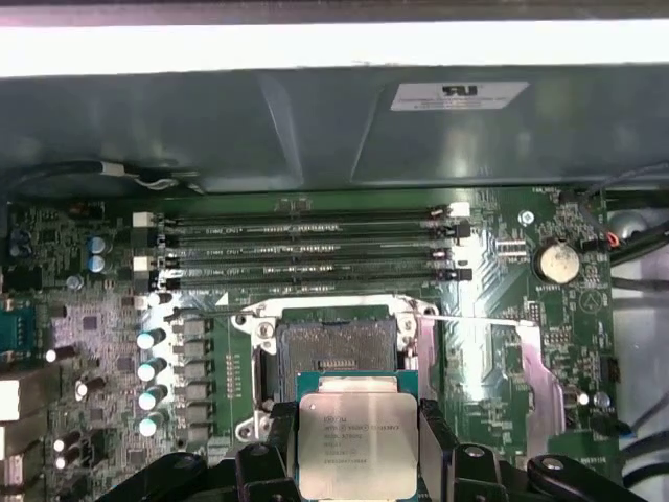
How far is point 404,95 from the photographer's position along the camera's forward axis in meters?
0.10

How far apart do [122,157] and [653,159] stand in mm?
211

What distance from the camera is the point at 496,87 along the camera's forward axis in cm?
9.6

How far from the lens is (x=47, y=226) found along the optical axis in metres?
0.20

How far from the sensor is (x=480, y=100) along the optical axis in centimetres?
10.4

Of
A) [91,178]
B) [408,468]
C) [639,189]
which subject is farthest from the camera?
[639,189]

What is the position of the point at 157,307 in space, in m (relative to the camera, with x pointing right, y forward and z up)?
(-0.087, 0.205, -0.026)

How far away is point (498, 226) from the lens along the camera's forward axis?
211mm

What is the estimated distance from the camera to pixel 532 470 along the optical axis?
0.341 feet

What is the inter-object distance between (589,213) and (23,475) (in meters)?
0.29

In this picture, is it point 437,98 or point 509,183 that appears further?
point 509,183

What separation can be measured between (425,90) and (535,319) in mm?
159

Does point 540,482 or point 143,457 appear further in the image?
point 143,457

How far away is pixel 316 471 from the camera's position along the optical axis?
0.15 meters

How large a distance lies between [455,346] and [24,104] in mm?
193

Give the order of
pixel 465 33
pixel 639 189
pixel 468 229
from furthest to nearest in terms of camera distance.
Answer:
pixel 639 189
pixel 468 229
pixel 465 33

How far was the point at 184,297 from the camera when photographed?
20.5cm

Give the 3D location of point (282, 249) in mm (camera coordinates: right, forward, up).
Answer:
(-25, 206, 3)

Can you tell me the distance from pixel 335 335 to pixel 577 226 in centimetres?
13.7

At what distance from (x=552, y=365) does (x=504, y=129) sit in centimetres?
14.0

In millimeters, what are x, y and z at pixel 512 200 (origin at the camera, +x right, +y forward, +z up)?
(92, 212, 28)

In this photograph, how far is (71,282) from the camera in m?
0.20

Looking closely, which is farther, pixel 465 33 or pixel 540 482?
pixel 540 482
